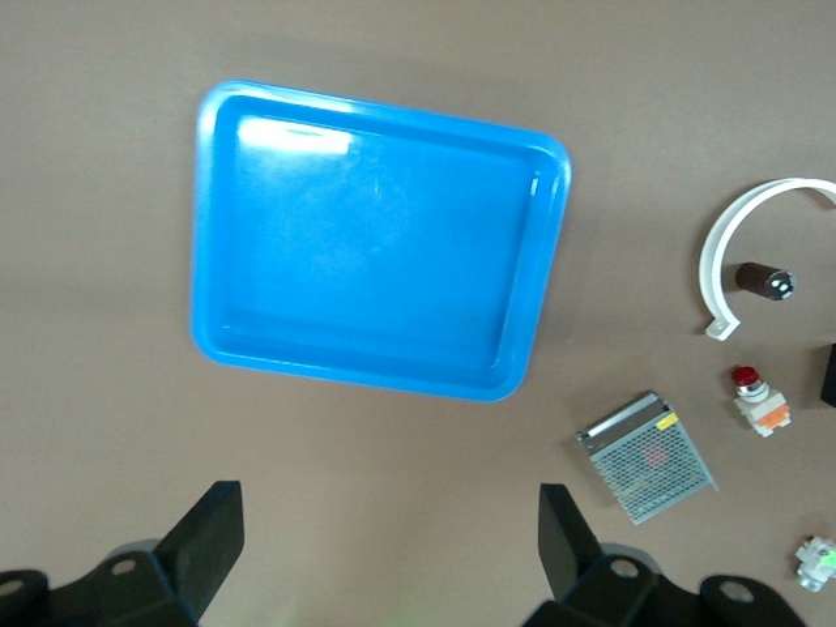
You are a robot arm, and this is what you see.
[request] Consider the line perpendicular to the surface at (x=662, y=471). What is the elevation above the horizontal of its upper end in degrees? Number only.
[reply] 87
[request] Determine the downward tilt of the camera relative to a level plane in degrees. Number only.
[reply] 74
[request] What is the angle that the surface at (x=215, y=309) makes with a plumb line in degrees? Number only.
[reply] 25
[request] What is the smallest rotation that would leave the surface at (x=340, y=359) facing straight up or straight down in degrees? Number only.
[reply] 65
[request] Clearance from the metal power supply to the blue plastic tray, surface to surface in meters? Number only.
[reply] 0.102
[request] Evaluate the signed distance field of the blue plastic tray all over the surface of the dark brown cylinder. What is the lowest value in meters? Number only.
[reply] 0.201
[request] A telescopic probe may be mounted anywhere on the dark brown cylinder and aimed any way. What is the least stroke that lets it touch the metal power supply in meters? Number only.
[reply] 0.138
